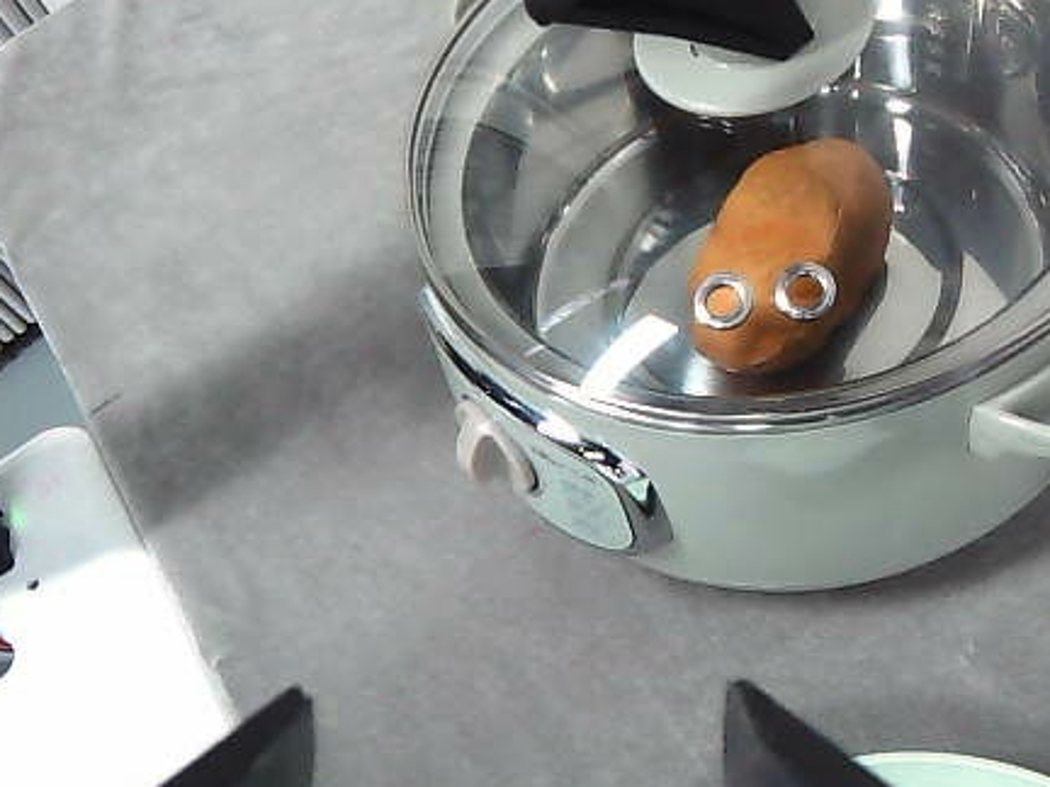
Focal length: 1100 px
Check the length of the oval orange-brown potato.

3.6 inches, roughly.

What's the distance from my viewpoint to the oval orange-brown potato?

Roughly 14.4 inches from the viewpoint.

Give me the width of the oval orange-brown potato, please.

About 2.4 inches across.

